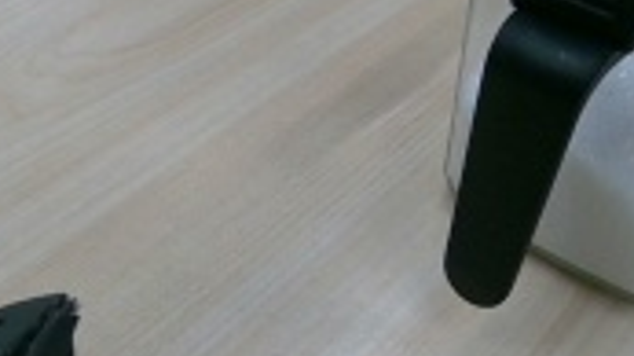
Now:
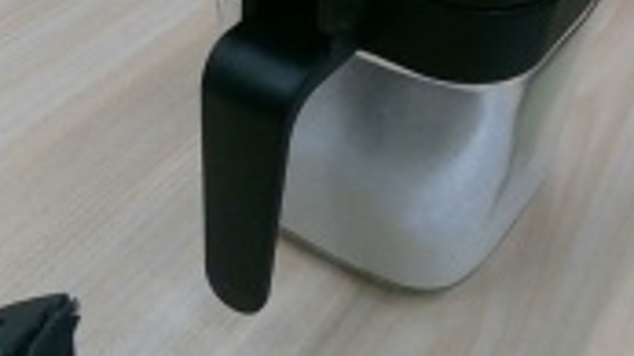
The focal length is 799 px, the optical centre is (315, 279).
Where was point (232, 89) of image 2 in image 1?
[523, 70]
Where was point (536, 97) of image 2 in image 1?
out of view
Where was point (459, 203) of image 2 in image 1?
out of view
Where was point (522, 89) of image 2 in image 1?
out of view
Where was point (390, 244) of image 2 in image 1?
[631, 246]
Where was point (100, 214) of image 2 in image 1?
[315, 207]
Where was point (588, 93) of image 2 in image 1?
out of view
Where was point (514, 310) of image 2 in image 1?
out of view
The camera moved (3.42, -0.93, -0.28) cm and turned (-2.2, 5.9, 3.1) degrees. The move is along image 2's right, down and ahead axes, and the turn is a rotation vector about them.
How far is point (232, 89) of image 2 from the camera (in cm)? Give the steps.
In image 1: (523, 70)
Lens distortion: small
Without the rotation = (523, 70) rotated by (2.2, -5.9, -3.1) degrees = (427, 33)
Shift in x = 427 − 232 = 195 px
Pixels from centre = 427 − 315 = 112 px
Depth = (focal length × move right − pixels from centre × move ahead) ÷ shift = (799 × 3.42 − 112 × (-0.28)) ÷ 195 = (2732.58 − (-31.36)) ÷ 195 = 2763.94 ÷ 195 = 14.2 cm
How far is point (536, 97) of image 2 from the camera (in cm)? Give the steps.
In image 1: out of view, so can't triangulate
Estimated depth ≈ 16.4 cm
